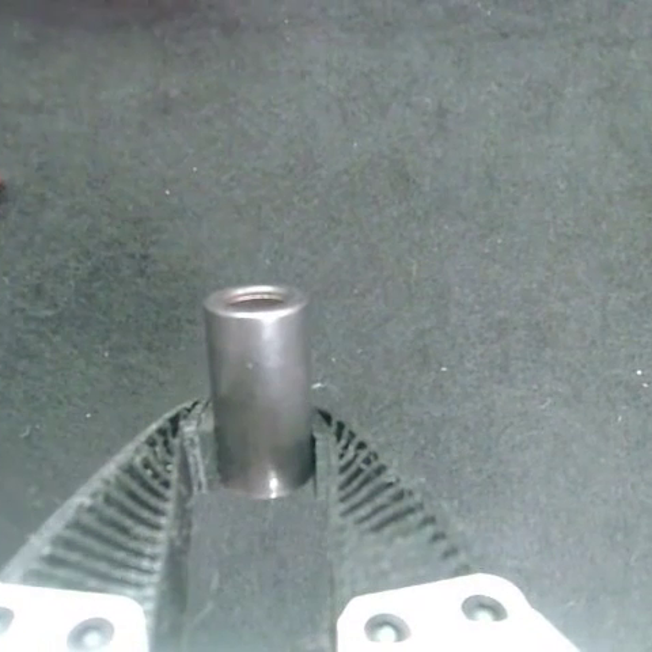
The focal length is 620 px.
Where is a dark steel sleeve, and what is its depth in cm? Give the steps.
Location: (254, 325)
Edge pixels: (212, 394), (308, 389)
Span in the image = sqrt((308 - 212)^2 + (394 - 389)^2) = 96 px
Physical span: about 1.8 cm
Depth = focal length * physical span / span in the image = 620 * 1.8 / 96 = 11.6 cm
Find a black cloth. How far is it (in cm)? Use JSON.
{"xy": [481, 177], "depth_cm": 18.6}
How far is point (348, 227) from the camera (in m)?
0.187
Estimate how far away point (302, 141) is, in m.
0.188
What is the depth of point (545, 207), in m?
0.185
